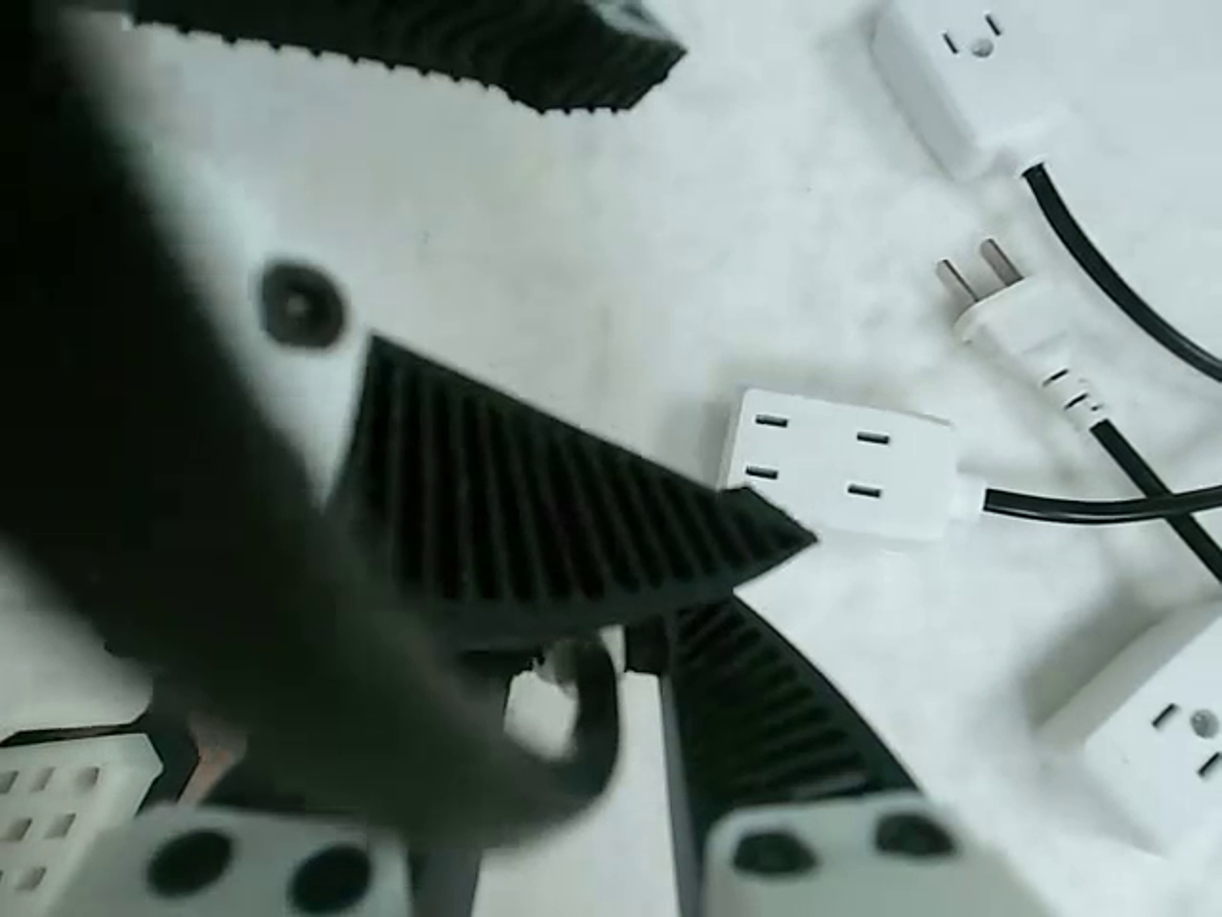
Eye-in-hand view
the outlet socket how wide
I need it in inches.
1.1 inches
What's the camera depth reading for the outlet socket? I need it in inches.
7.2 inches
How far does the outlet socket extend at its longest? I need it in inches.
1.9 inches
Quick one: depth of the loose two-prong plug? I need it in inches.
8.1 inches
